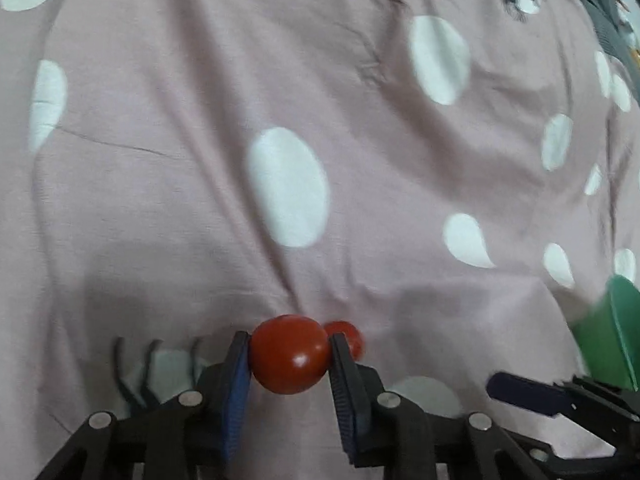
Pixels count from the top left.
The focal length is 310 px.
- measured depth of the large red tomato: 103 millimetres
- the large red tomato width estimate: 30 millimetres
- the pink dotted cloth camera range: 158 millimetres
